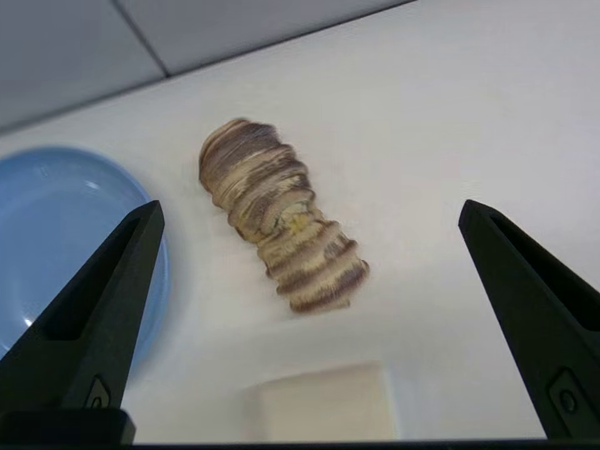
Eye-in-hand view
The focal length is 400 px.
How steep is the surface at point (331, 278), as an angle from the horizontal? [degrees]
20 deg
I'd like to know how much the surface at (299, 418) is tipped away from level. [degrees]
1 deg
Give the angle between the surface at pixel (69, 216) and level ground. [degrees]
4 deg
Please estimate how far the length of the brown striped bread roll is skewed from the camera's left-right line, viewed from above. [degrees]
53 deg
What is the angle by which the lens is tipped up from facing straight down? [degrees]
11 deg
